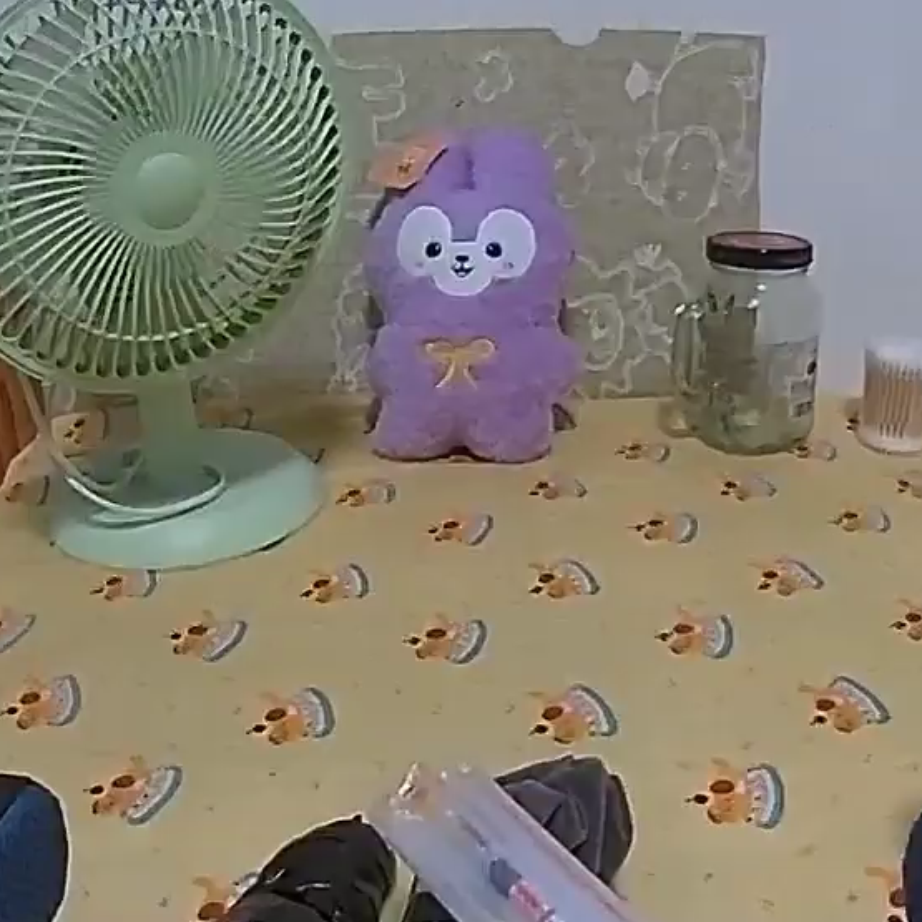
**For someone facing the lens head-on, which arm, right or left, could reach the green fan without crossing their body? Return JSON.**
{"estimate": "right"}

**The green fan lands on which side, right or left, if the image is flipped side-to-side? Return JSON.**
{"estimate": "right"}

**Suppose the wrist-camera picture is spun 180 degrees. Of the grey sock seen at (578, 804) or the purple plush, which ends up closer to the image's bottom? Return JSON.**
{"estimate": "the purple plush"}

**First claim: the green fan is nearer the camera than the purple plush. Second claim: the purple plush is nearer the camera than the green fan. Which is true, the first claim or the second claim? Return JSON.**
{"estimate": "the first claim"}

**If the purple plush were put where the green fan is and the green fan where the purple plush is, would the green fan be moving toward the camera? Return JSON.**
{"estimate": "no"}

